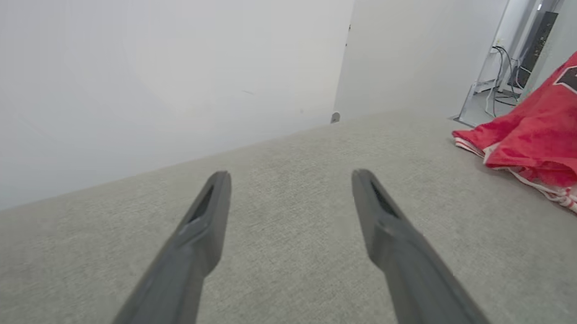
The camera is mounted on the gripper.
So how far is the surface at 153,127 from the surface at 15,312? (in centimetres) Leave out the unit.
30.9
Please tell me the depth of the surface at 9,321 as seen from the camera. (in centimetres) Leave out the unit.
17.4
Find the depth of the surface at 90,180. (in centimetres) Leave out the unit.
42.3
Is the surface at 30,289 in front of the surface at 201,114, as seen from the camera? Write 1 for yes and 0 for no.
1
The surface at 30,289 is how far from the surface at 201,114? (in centimetres) Leave out the unit.
34.4
Now determine: the surface at 153,127 or the surface at 15,312, which is farther from the camera?
surface at 153,127
How far away from the viewer does the surface at 98,172 sit? (in centimetres) Leave out the unit.
42.7
how far between the surface at 9,321 and the surface at 90,180
(in centimetres) Leave out the unit.
28.2
